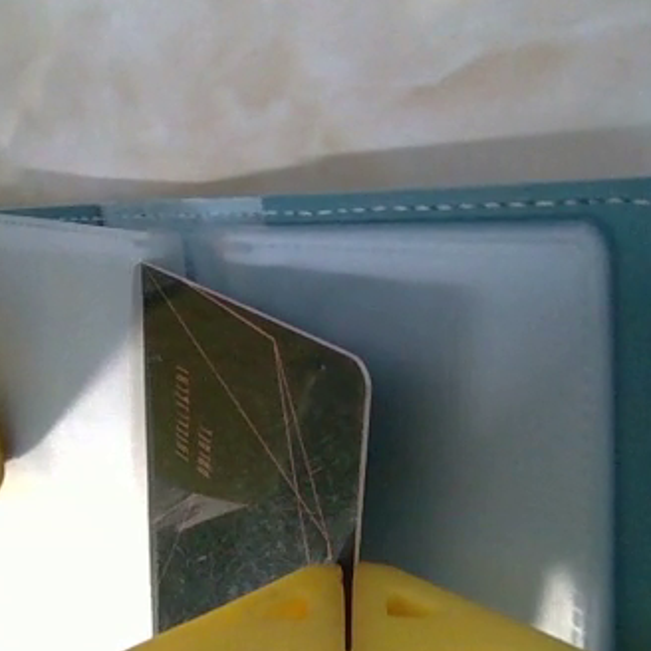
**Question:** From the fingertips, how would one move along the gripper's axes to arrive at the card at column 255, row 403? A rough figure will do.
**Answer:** Left 0 inches, up 1 inch and forward 1 inch.

